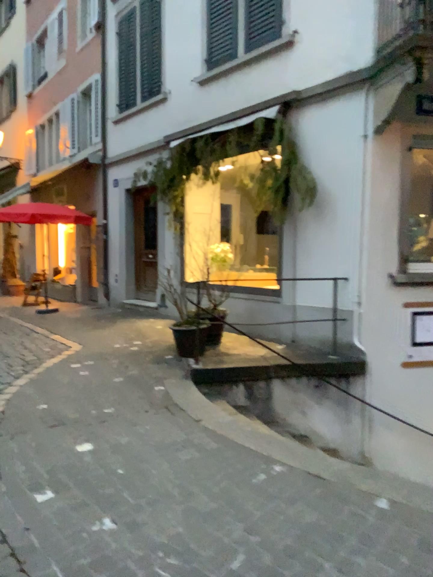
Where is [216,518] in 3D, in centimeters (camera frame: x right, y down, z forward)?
(0, 116, 231)

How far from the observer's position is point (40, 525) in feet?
7.56

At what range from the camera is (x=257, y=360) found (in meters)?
4.90

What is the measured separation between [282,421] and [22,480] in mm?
2260

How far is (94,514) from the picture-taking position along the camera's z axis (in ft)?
7.81

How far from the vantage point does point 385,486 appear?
2619 mm

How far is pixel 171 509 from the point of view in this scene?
7.86 ft

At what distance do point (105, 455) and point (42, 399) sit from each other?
1.45 m

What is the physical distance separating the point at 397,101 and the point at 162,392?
3.54m

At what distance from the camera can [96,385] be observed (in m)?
4.62

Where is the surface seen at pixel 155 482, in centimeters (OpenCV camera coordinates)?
(-34, 114, 268)

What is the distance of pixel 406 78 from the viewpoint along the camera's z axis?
4387mm

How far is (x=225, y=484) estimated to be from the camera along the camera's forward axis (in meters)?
2.64

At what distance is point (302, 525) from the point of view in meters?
2.24

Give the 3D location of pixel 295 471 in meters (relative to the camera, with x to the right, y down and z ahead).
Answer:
(0.48, 1.12, 2.81)
